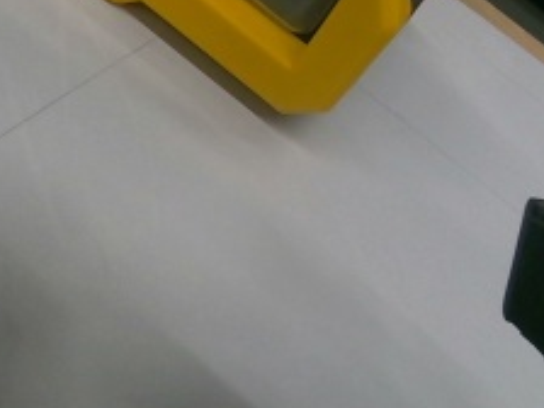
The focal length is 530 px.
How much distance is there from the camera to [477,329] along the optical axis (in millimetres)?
171

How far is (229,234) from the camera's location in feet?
0.470

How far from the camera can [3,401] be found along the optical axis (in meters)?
0.094

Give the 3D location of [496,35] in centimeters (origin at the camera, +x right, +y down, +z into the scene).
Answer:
(12.7, -9.7, 32.0)

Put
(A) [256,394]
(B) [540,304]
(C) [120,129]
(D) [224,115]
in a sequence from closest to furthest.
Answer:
1. (B) [540,304]
2. (A) [256,394]
3. (C) [120,129]
4. (D) [224,115]

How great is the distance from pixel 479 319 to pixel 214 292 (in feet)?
0.297

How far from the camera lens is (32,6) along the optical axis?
0.502 feet

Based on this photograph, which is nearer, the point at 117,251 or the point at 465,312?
the point at 117,251

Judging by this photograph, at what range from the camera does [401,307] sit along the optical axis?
0.526ft

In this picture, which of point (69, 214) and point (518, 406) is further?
point (518, 406)

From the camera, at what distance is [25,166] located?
0.123 metres

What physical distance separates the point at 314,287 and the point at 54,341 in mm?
71

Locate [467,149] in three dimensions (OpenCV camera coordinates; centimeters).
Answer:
(8.0, -2.3, 23.0)

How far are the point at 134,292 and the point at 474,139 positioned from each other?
0.173 meters

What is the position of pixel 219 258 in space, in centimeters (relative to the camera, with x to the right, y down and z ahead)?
(-1.4, 1.4, 13.7)

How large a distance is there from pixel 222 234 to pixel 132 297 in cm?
3.3

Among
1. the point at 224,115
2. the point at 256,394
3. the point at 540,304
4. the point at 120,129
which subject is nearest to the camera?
the point at 540,304

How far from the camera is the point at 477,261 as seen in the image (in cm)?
19.1

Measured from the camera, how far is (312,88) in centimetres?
15.6

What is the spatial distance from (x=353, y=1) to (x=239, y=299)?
82 millimetres

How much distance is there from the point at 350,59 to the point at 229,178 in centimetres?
4.7

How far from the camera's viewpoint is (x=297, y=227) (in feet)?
0.516

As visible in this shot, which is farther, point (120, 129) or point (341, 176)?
point (341, 176)
